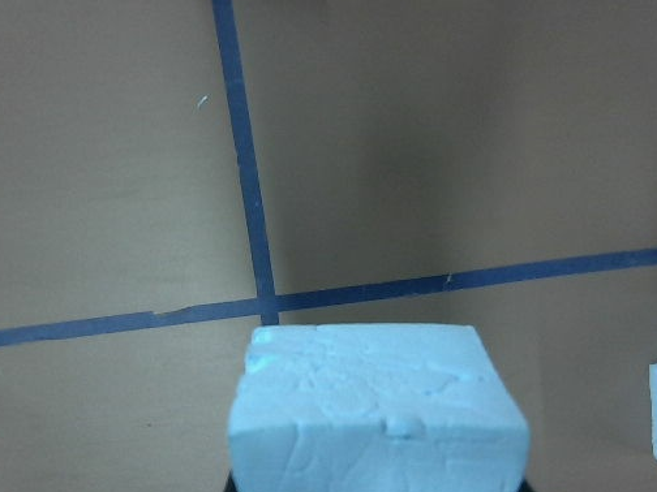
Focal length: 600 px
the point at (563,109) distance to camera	314 mm
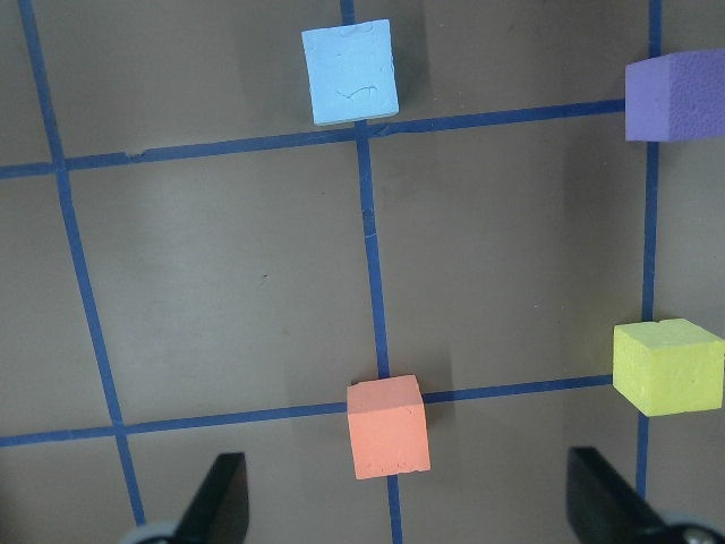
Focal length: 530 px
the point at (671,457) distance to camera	495 mm
